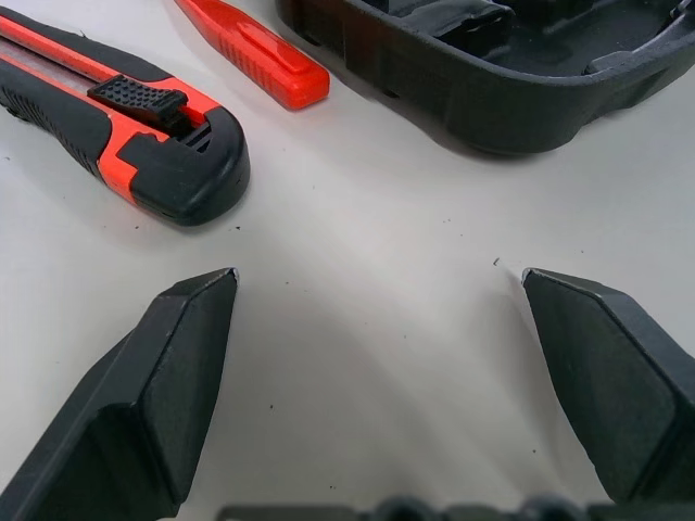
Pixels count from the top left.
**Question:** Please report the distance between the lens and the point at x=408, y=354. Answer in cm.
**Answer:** Maybe 9.7 cm.

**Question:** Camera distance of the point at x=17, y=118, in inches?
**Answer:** It's roughly 5.4 in from the lens.

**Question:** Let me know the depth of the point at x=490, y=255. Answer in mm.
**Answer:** 115 mm from the camera.

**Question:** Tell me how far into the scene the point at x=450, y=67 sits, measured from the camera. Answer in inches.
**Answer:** That's 4.5 in.

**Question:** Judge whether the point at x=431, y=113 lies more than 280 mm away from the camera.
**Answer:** No.

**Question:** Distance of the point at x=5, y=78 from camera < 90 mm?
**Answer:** No.

